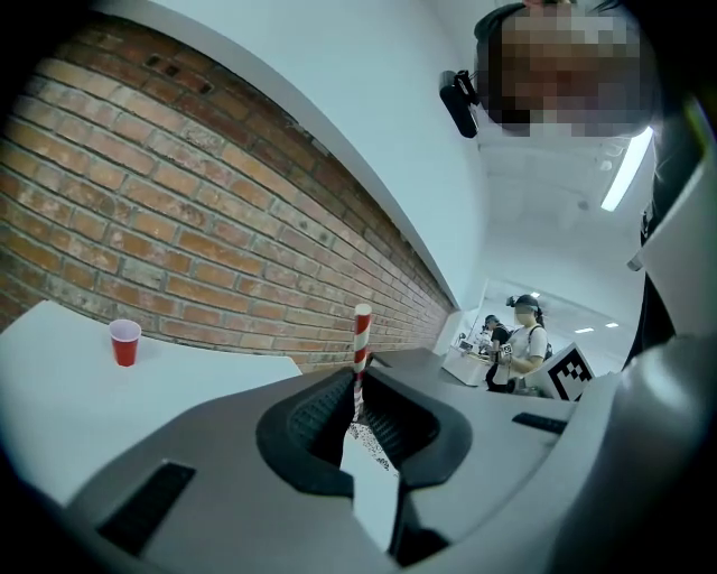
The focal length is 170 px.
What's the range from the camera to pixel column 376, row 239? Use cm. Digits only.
78.7
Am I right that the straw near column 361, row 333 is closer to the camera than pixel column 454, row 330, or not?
Yes
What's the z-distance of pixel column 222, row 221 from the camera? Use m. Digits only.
0.356
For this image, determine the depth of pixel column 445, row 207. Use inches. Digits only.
36.3
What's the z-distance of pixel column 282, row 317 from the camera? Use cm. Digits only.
56.6
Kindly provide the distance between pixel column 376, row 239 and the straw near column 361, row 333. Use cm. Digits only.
74.4
